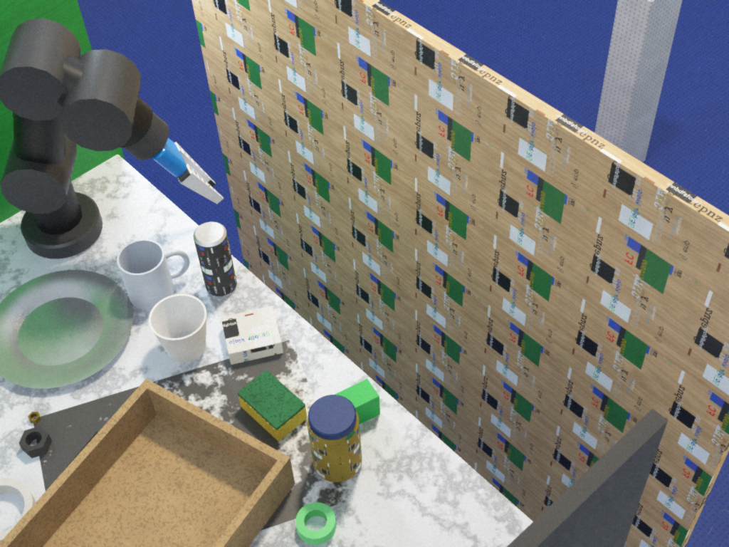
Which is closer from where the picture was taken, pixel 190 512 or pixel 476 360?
pixel 190 512

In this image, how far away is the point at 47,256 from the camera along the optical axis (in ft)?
5.859

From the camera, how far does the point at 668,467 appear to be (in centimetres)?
154.7

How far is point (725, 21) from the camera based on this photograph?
3.638 m

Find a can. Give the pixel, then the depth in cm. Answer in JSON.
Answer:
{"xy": [215, 258], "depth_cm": 164.7}

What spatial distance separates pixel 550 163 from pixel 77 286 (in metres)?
0.836

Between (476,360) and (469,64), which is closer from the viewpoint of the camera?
(469,64)

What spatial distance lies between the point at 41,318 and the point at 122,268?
0.174 meters

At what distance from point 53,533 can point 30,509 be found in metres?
0.072

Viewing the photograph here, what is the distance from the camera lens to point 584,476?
103.6cm

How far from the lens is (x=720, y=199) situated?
3.095 meters

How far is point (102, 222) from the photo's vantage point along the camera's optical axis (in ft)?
6.017

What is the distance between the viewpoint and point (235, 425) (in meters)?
1.564

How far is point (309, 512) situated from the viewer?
144.8cm

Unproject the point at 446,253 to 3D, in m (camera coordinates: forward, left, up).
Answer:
(1.700, -0.135, 0.032)

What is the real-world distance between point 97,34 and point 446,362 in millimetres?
2359

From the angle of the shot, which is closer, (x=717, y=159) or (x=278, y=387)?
(x=278, y=387)

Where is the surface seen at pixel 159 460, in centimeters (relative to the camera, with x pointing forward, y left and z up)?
(152.7, 30.2, -27.6)
